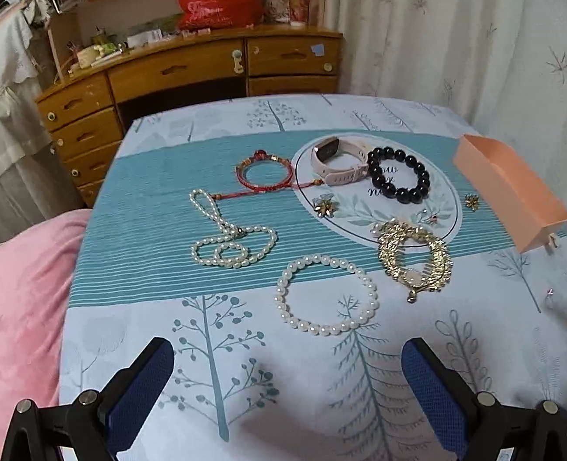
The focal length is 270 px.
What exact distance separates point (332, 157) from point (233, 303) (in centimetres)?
20.8

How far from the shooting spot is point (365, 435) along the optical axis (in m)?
0.125

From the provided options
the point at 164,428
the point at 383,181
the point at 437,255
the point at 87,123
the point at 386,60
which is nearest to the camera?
the point at 164,428

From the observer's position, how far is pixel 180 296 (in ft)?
0.626

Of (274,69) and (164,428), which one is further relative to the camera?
(274,69)

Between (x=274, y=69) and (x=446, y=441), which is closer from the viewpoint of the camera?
(x=446, y=441)

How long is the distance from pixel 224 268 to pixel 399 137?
0.314m

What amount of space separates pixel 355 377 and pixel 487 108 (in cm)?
59.7

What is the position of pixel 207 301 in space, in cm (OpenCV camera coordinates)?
(-5.7, 5.2, 18.8)

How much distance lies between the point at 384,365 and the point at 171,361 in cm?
13.6

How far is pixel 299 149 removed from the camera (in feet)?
1.043

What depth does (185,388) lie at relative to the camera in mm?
145

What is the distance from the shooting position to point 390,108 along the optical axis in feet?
1.426

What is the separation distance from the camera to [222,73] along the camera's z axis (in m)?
0.814

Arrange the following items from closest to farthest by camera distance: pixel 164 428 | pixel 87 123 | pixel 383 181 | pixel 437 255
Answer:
1. pixel 164 428
2. pixel 437 255
3. pixel 383 181
4. pixel 87 123

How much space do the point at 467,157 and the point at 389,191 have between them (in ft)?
0.516

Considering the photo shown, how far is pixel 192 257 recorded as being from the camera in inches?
8.39

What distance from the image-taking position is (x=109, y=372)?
147 mm

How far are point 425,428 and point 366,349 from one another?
0.244 ft

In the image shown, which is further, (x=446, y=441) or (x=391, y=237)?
(x=391, y=237)

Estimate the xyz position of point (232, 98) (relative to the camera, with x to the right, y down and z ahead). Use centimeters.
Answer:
(-18.4, -49.1, 90.1)

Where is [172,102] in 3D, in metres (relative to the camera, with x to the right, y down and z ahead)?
(-0.397, -0.478, 0.847)

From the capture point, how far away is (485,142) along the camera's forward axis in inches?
12.41
